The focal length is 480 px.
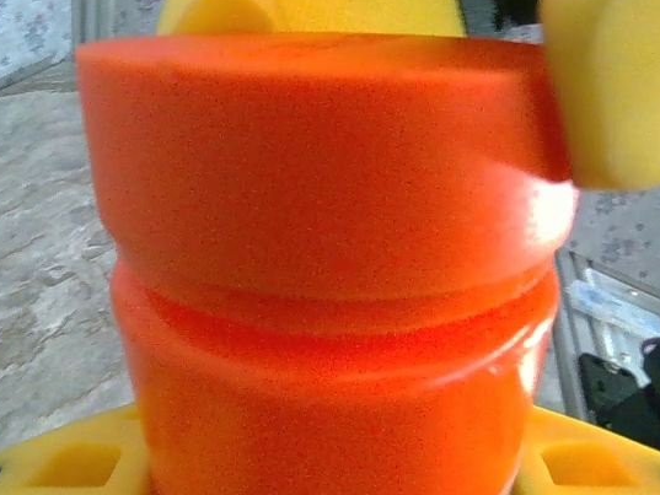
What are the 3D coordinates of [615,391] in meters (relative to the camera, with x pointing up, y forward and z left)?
(-0.154, 0.519, -0.306)

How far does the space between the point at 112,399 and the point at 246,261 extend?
354 millimetres

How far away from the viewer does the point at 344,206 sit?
0.039 meters

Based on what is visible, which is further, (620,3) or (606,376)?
(606,376)

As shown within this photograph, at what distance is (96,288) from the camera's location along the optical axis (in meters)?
0.405

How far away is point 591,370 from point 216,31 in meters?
0.587

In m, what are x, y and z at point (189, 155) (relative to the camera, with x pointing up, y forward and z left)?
(0.008, 0.039, 0.011)

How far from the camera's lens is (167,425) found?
0.170ft

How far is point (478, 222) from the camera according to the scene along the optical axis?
0.042m

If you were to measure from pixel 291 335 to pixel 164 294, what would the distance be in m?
0.014

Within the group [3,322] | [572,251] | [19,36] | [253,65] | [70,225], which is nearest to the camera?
[253,65]

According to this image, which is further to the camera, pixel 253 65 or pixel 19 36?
pixel 19 36

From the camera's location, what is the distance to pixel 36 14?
0.582m

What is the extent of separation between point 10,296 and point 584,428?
0.417 m

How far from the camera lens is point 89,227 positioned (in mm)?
448

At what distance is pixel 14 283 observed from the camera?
0.382 meters

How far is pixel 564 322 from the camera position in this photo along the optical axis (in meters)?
0.597
